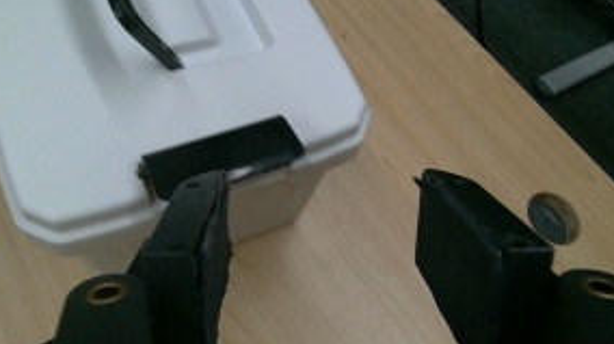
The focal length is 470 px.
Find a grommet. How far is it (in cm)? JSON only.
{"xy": [550, 217], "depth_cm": 41.2}
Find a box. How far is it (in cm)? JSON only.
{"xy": [154, 44], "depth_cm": 21.2}
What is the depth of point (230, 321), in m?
0.323
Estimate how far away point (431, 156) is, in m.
0.412
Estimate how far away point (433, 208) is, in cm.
9.1
